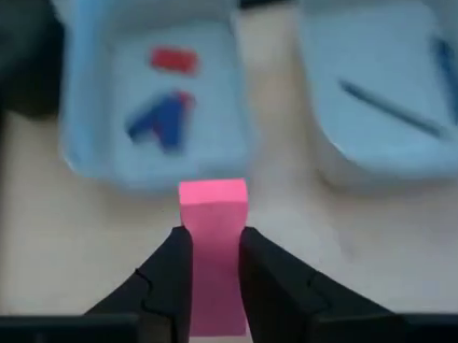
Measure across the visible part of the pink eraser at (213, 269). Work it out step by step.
Actual span ≈ 4.9 cm
Opposite edges: (213, 181), (213, 336)
Span in pixels = 336 − 181 = 155 px
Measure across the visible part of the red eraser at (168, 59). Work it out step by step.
Actual span ≈ 4.7 cm
Opposite edges: (151, 57), (197, 63)
Span in pixels = √((197 − 151)² + (63 − 57)²) = 46 px
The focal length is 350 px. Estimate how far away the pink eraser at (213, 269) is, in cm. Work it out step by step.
Depth = focal length × actual span ÷ span in pixels = 350 × 4.9 ÷ 155 = 11.1 cm
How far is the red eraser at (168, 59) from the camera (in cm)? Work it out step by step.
Depth = focal length × actual span ÷ span in pixels = 350 × 4.7 ÷ 46 = 35.8 cm
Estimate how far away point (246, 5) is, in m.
0.353
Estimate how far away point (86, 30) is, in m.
0.299
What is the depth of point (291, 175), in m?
0.296
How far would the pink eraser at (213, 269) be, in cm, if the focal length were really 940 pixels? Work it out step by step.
Depth = focal length × actual span ÷ span in pixels = 940 × 4.9 ÷ 155 = 29.7 cm
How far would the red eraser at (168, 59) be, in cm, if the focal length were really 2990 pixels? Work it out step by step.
Depth = focal length × actual span ÷ span in pixels = 2990 × 4.7 ÷ 46 = 305.5 cm
